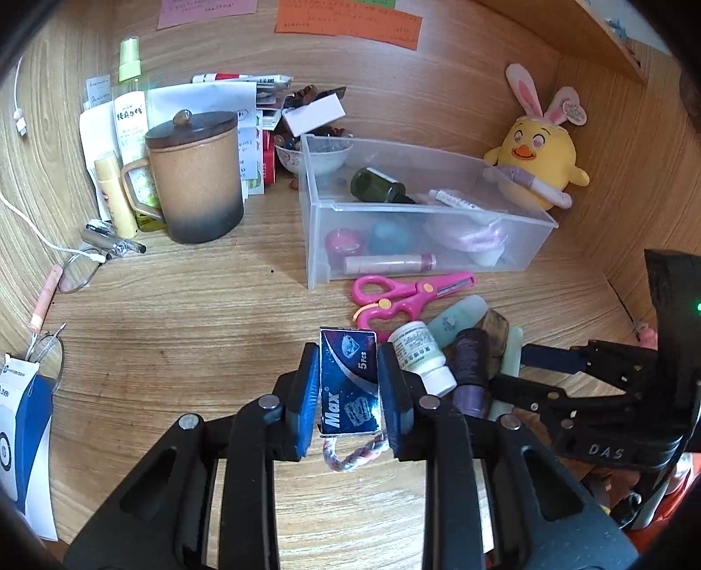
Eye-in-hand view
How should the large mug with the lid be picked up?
Hold it by its side handle and keep it upright so the lid stays on.

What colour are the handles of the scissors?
Pink

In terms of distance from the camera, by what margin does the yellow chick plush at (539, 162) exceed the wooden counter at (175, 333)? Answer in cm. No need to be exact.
15 cm

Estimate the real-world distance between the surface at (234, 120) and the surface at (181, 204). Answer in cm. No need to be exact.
9 cm

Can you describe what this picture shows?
A black gripper holds a small dark blue box over a wooden desk with a clear plastic bin, a lidded mug, scissors, small bottles and a plush toy.

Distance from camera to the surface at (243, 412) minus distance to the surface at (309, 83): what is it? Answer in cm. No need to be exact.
-24 cm

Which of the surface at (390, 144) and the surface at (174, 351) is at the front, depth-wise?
The surface at (174, 351)

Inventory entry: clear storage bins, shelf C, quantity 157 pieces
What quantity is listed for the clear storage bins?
157 pieces

